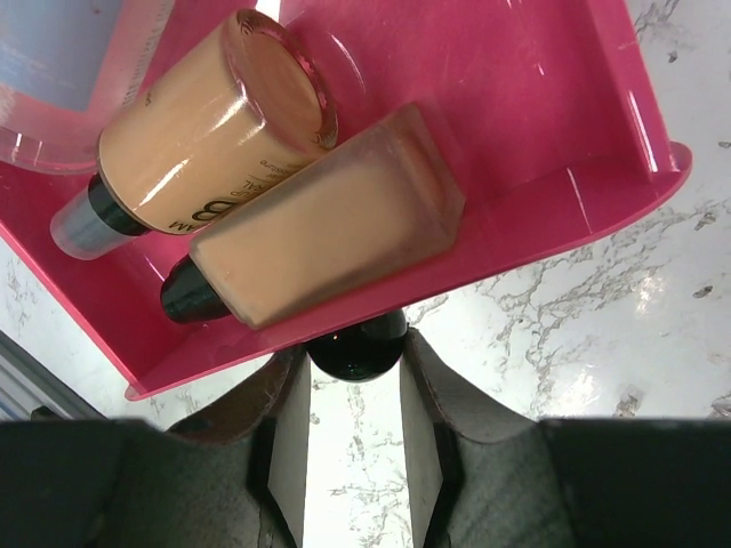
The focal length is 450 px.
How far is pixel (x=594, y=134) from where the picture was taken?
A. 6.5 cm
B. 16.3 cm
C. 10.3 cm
C
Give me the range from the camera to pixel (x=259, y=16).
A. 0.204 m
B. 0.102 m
B
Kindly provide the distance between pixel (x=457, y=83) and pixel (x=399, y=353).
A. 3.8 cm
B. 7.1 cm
B
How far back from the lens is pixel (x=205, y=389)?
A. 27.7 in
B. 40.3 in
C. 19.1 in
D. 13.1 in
D
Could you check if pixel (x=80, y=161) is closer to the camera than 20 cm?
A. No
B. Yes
B
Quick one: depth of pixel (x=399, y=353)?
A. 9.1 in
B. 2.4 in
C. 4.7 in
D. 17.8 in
C
